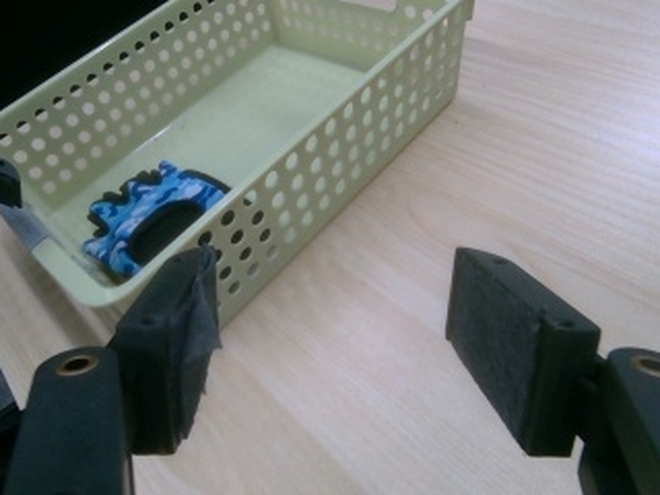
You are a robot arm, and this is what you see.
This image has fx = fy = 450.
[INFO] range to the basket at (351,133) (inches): 10
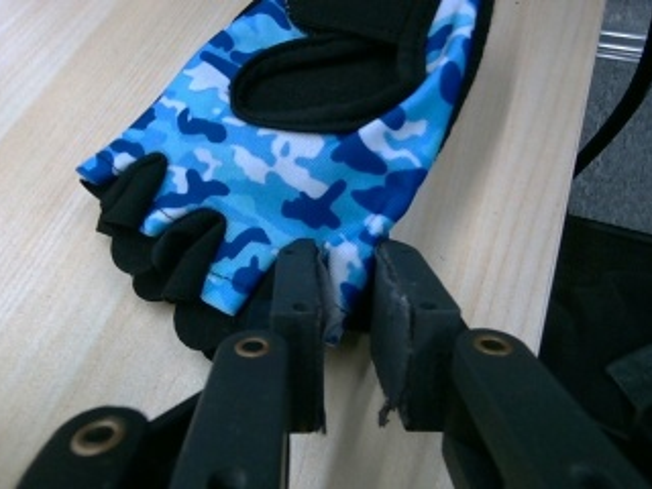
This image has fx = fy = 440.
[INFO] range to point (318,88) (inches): 5
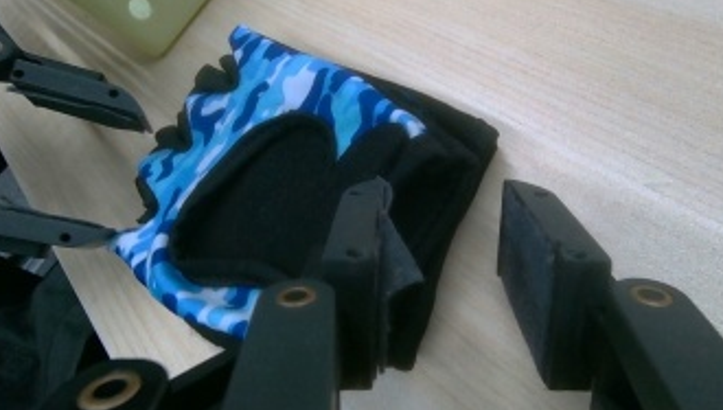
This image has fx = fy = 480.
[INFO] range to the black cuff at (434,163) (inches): 4
